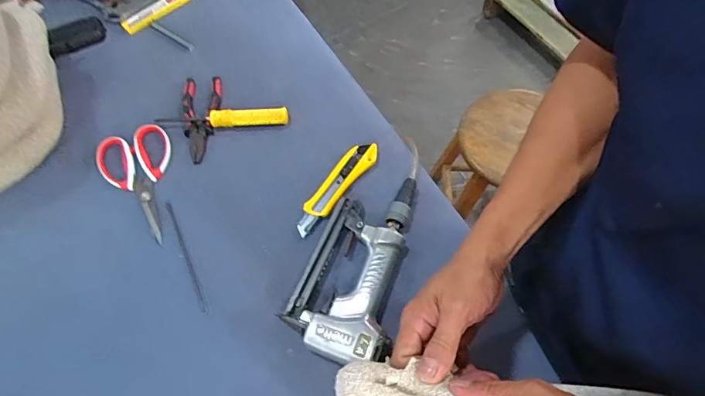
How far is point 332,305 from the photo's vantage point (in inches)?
20.24

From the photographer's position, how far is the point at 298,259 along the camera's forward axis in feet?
1.846

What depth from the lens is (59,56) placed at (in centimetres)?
73.8

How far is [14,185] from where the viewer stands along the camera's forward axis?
616mm

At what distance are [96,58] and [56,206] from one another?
11.35 inches

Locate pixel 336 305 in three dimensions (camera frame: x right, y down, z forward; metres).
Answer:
(-0.019, 0.128, 0.513)

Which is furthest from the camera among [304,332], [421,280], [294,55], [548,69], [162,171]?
[548,69]

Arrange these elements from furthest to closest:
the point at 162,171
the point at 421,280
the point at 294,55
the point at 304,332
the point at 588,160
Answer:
the point at 294,55
the point at 162,171
the point at 421,280
the point at 304,332
the point at 588,160

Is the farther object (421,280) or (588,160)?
(421,280)

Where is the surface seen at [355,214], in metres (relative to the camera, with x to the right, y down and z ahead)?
(0.004, 0.022, 0.577)

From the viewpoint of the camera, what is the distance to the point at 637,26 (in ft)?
0.720

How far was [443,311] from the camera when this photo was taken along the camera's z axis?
336 millimetres

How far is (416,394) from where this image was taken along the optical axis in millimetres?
326

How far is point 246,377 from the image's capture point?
20.08 inches

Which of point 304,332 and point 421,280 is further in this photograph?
point 421,280

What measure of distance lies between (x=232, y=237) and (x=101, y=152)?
245 millimetres

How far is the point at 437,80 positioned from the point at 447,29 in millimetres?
285

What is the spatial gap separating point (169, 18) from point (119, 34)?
91mm

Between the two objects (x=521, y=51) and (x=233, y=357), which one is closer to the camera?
(x=233, y=357)

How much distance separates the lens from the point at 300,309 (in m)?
0.512

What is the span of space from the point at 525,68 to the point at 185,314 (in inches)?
57.97

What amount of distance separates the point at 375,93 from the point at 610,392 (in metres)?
1.383

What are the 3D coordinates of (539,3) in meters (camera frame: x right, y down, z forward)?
(0.678, -0.704, 1.568)
